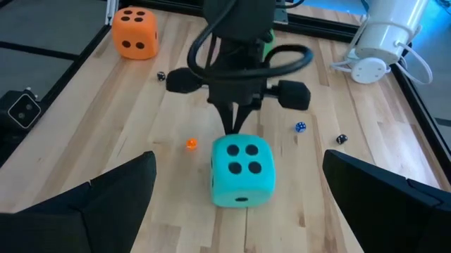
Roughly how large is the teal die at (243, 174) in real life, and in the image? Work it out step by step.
Physical size ≈ 9.7 cm
Endpoints: (243, 134), (243, 206)
Size in pixels = 206 − 134 = 72 px
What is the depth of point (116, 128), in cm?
39.0
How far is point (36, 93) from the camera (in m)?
0.41
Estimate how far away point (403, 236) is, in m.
0.07
